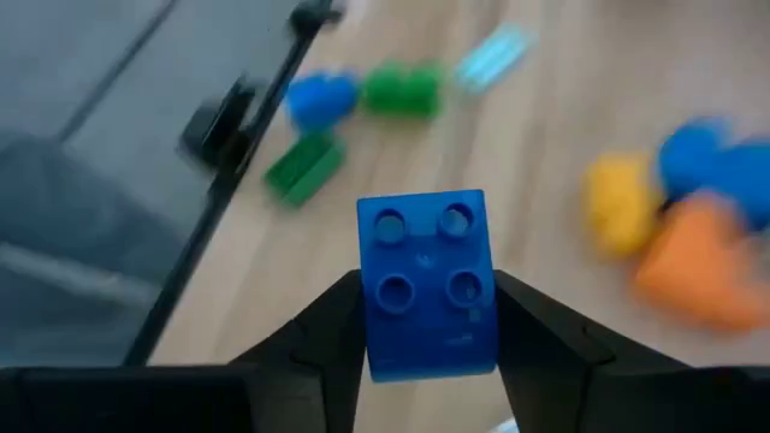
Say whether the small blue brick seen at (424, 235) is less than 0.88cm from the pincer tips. no
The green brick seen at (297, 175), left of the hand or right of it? left
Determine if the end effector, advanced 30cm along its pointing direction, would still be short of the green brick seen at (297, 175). no
